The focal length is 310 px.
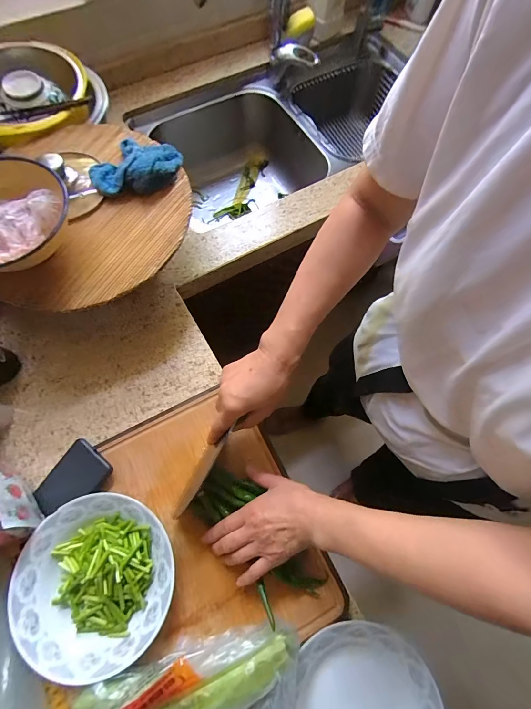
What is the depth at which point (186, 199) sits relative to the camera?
0.51 metres

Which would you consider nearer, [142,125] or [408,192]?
[408,192]

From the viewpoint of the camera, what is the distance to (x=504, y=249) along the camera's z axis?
0.20 meters

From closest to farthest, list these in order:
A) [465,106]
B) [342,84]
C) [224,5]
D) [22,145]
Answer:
[465,106]
[22,145]
[224,5]
[342,84]

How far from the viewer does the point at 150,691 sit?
330 mm

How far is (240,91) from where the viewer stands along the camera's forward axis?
81.0 cm

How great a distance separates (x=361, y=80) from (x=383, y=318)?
0.84 m

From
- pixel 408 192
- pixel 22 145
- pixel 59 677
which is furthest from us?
pixel 22 145

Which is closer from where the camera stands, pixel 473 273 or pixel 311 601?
pixel 473 273

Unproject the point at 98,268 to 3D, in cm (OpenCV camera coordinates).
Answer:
(-24.6, -12.6, 46.1)

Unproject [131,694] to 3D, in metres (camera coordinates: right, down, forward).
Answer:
(-0.142, 0.358, 0.330)

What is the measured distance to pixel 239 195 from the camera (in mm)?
945

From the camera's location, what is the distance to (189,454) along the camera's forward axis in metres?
0.48

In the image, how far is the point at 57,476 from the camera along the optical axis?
1.495ft

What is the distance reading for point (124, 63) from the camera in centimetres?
71.3

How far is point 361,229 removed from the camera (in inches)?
14.21

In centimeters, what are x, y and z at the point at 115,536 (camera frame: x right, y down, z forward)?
(-19.8, 24.0, 41.2)

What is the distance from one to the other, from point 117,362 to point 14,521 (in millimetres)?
251

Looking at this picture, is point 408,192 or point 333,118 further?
point 333,118

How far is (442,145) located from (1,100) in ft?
2.46

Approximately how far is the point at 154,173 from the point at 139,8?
502mm

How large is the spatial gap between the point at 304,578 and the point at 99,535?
10.98 inches

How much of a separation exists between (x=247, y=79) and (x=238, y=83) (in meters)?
0.03
